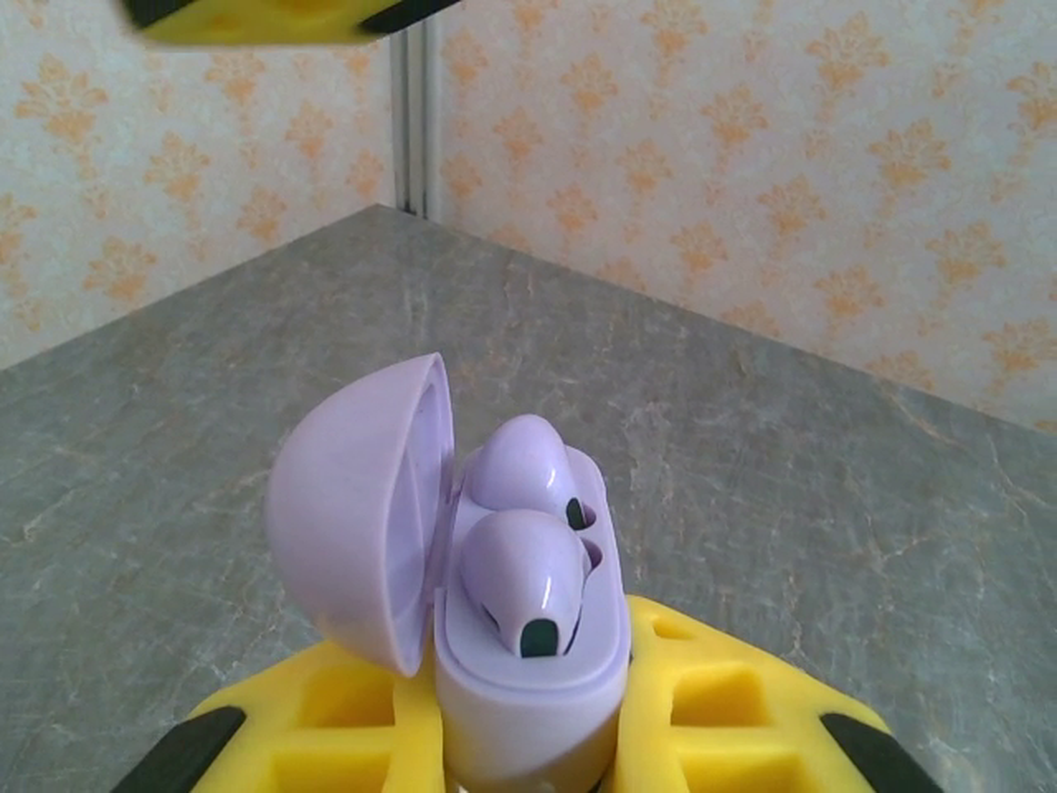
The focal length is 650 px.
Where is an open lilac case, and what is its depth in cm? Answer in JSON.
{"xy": [355, 512], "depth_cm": 5.8}
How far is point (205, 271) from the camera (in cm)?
57.6
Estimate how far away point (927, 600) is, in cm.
36.8
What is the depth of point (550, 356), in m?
0.53
